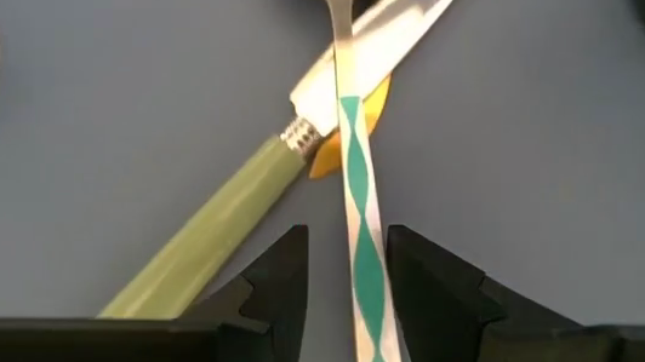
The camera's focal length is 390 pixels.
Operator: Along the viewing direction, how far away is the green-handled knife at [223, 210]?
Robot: Seen from the camera, the green-handled knife at [223, 210] lies at a depth of 0.118 m.
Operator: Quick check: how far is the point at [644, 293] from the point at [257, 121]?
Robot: The straight-line distance between the point at [644, 293] and the point at [257, 121] is 0.130 m.
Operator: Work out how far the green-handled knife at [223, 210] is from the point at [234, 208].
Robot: Taking depth into account, the green-handled knife at [223, 210] and the point at [234, 208] are 0.003 m apart.
